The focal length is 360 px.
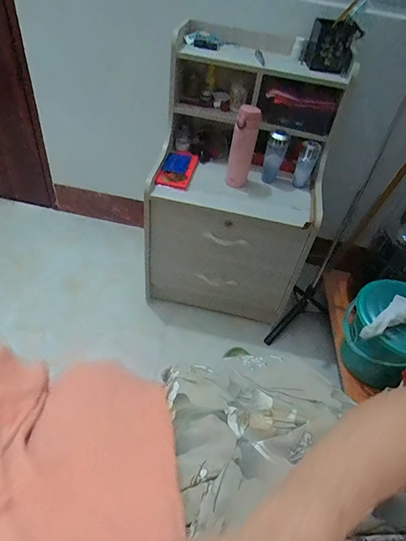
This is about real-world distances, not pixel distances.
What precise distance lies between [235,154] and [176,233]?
29.0 cm

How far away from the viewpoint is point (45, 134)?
1457 millimetres

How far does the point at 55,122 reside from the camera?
140.1 centimetres

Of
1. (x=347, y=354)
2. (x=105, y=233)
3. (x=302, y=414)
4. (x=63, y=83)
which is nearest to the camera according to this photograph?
(x=302, y=414)

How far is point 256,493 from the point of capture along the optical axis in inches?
15.40

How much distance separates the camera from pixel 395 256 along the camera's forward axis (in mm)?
1112

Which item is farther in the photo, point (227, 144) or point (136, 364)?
point (136, 364)

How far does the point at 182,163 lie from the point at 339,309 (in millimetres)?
768

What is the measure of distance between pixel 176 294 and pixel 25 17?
3.354 feet

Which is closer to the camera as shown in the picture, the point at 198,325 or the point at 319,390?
the point at 319,390

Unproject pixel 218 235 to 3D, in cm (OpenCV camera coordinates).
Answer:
(4.5, -10.4, 106.5)

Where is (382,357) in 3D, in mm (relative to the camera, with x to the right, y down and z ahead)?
(475, 229, 956)

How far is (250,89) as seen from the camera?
1011 millimetres

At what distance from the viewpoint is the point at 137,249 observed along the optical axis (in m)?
1.589

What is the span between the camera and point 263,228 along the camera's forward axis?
101.5 centimetres

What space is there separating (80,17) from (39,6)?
0.431 ft

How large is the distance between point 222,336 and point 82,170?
0.916 m

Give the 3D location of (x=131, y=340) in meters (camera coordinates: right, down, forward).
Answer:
(-0.256, 0.251, 1.299)

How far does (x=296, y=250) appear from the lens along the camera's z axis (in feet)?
3.460

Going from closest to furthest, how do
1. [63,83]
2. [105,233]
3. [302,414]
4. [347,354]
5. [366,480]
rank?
1. [366,480]
2. [302,414]
3. [347,354]
4. [63,83]
5. [105,233]

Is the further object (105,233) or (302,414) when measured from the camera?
(105,233)

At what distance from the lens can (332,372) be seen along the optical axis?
1195mm

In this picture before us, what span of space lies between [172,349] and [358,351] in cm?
61.4
